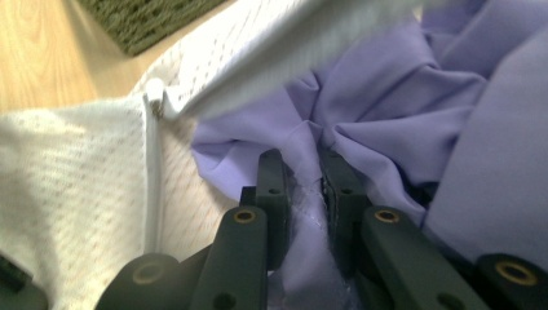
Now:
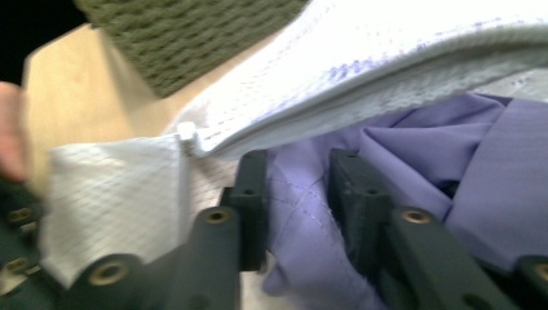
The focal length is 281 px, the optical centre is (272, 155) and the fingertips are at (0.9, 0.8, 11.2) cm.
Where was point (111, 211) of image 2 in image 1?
[74, 184]
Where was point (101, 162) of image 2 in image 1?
[58, 129]
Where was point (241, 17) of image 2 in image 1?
out of view
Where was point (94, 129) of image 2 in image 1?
[54, 93]
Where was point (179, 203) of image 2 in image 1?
[147, 170]
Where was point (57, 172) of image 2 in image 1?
[7, 143]
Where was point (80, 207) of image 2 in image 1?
[37, 181]
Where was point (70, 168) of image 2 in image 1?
[22, 138]
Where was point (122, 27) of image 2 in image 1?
out of view
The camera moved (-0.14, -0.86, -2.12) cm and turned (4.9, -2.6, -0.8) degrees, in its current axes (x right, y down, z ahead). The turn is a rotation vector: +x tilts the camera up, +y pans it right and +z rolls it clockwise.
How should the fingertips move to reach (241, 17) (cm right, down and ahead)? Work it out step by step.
Match in image 1: out of view, so can't triangulate
Depth by eye ≈ 24.5 cm
Right of the camera = (x - centre x) * depth / focal length = (241 - 272) * 24.5 / 281 = -2.7 cm
Down from the camera = (y - centre y) * depth / focal length = (17 - 155) * 24.5 / 281 = -12.0 cm
From the fingertips = (right, down, depth) - fingertips = (-2.7, -12.0, 24.5) - (0.9, 0.8, 11.2) = (-3.6, -12.8, 13.3) cm
Between the fingers? no
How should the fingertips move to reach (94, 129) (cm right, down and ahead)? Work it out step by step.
Match in image 1: (54, 93)
Lens distortion: small
With the camera's turn undone = (54, 93) rotated by (-4.9, 2.6, 0.8) degrees = (77, 117)
Disparity in x = 77 - 94 = -17 px
Pixels from centre = 77 - 272 = -195 px
Depth = (focal length * move right - pixels from centre * move ahead) / disparity = (281 * (-0.14) - (-195) * (-2.12)) / (-17) = (-39.34 - 413.4) / (-17) = -452.74 / (-17) = 26.6 cm
Right of the camera ≈ -17.0 cm
Down from the camera ≈ -2.4 cm
From the fingertips = (right, down, depth) - fingertips = (-17.0, -2.4, 26.6) - (0.9, 0.8, 11.2) = (-17.9, -3.2, 15.4) cm
Between the fingers? no
